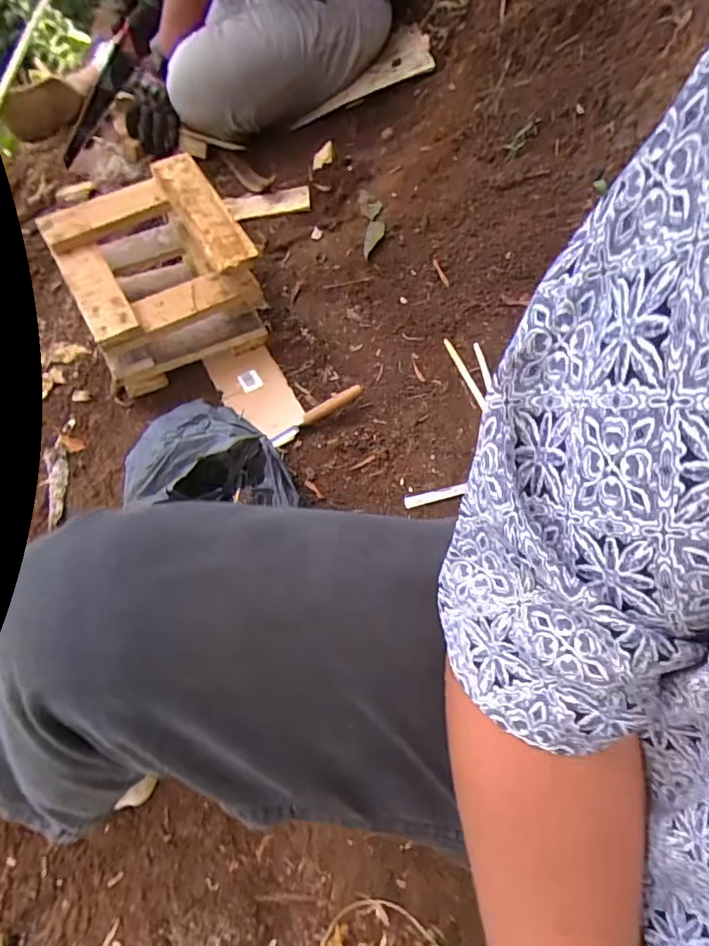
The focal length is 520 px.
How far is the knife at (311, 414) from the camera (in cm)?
74.2
